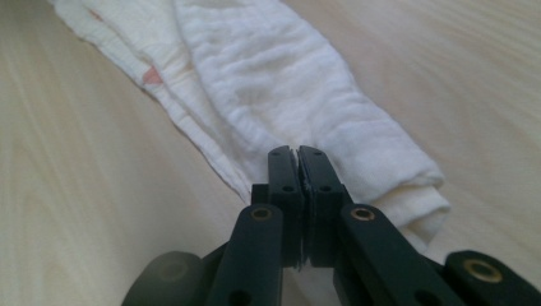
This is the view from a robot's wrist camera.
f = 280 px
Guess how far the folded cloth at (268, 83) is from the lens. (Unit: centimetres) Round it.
The camera's distance to the folded cloth at (268, 83) comes out to 13 centimeters.
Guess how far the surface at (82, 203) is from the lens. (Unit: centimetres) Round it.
The distance between the lens and the surface at (82, 203) is 14 centimeters.
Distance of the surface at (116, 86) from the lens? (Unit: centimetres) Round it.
The distance from the camera to the surface at (116, 86) is 17 centimeters.
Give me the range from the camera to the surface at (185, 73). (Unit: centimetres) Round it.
The estimated depth of the surface at (185, 73) from the camera is 16 centimeters.
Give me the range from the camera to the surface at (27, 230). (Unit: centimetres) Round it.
The surface at (27, 230) appears at a camera distance of 14 centimeters.
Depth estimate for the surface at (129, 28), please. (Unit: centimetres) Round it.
Along the camera's viewing axis, the surface at (129, 28) is 18 centimeters out.
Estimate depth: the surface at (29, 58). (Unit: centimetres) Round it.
The z-distance from the camera to the surface at (29, 58) is 20 centimeters.
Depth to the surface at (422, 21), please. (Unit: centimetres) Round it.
Relative to the camera, the surface at (422, 21) sits at a depth of 14 centimeters.
